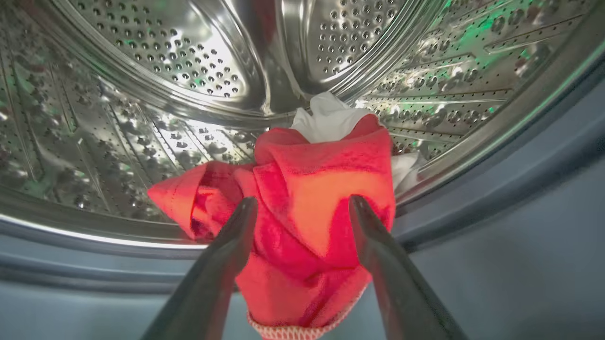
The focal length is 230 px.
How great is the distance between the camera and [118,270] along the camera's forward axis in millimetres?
143

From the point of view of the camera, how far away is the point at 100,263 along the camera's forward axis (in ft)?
0.47

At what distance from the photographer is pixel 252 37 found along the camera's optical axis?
1.038ft

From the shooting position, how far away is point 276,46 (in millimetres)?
326

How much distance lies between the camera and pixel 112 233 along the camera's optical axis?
0.493 ft

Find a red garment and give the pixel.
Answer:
[284,155]

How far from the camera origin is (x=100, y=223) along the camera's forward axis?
15.4cm

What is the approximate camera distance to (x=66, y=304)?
124mm

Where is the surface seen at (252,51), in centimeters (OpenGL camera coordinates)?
(-7.8, 19.1, -32.7)

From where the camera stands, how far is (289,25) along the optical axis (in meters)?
0.31
